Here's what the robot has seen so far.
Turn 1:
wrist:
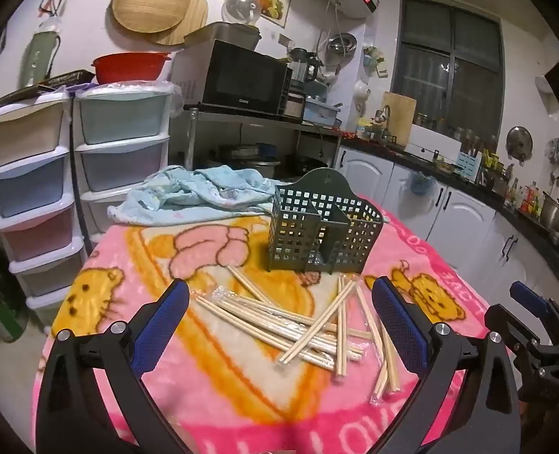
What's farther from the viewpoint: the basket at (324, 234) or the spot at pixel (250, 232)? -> The spot at pixel (250, 232)
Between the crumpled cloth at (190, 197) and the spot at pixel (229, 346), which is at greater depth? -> The crumpled cloth at (190, 197)
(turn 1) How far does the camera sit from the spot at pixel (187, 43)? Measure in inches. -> 26.3 inches
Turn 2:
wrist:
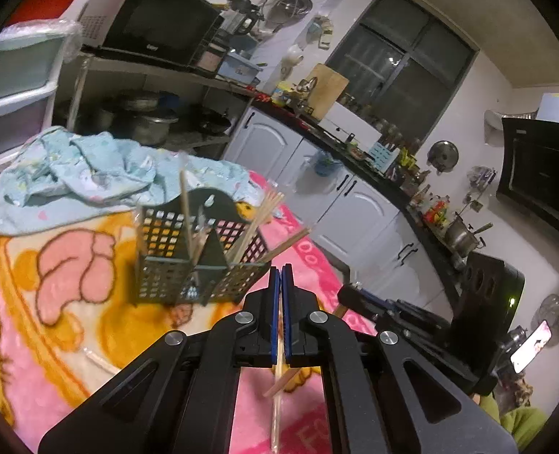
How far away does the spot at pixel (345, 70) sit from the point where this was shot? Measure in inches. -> 65.4 inches
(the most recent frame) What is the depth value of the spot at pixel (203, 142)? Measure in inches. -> 44.8 inches
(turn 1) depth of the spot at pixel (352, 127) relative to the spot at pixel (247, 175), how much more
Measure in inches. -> 47.5 inches
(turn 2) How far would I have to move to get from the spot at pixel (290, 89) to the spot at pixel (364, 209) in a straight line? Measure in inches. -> 46.0 inches
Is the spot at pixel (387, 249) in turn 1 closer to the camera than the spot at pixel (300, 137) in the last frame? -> Yes
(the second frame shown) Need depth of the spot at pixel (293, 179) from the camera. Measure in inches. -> 58.8 inches
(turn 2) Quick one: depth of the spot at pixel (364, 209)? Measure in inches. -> 56.8 inches
